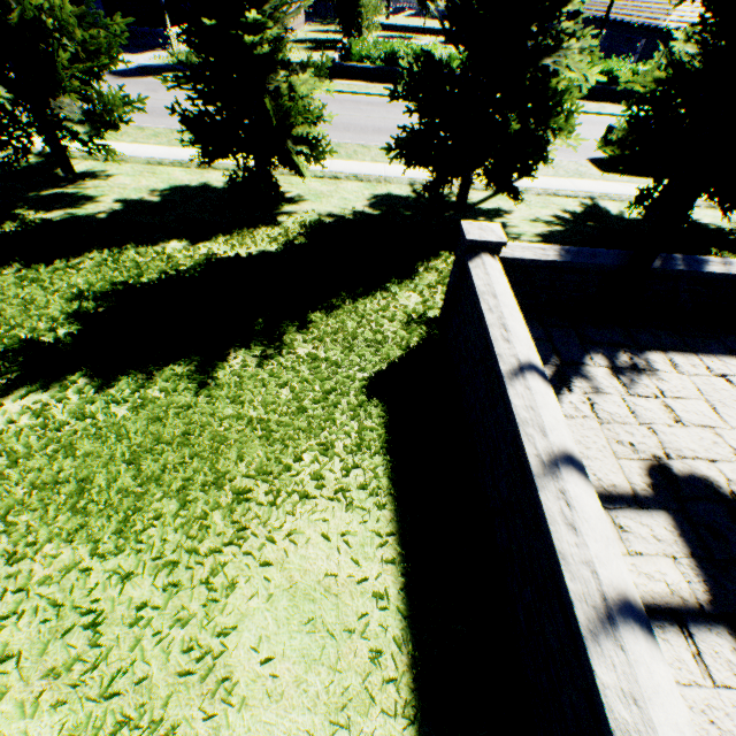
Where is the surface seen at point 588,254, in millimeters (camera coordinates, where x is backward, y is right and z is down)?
(-4230, 2532, -1302)

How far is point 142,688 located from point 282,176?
474 inches

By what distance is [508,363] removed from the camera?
293 cm

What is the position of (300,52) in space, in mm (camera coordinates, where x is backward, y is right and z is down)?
(-29234, -5344, -25078)

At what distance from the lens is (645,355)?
14.2ft

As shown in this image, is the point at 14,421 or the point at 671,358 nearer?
the point at 14,421

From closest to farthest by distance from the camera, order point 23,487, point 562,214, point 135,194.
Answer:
1. point 23,487
2. point 135,194
3. point 562,214

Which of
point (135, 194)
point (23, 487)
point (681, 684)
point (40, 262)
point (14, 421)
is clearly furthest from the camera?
point (135, 194)

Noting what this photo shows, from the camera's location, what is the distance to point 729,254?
7.51 m

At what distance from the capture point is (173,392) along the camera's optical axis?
4242 mm

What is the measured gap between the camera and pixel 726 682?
7.43 feet

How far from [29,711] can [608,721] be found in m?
3.10

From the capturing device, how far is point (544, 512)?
7.02ft

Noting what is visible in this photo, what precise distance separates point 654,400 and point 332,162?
11.7m

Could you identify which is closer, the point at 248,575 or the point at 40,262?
the point at 248,575

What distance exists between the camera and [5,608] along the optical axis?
2.58m

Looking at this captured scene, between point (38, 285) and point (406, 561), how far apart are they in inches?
268

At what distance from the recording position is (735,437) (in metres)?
3.58

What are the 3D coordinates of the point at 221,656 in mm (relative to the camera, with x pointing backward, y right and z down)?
(-2445, -974, 1914)

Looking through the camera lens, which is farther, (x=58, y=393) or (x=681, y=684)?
(x=58, y=393)

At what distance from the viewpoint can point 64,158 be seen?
9945 millimetres

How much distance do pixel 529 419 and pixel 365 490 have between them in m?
1.64

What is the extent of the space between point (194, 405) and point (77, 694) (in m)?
2.41
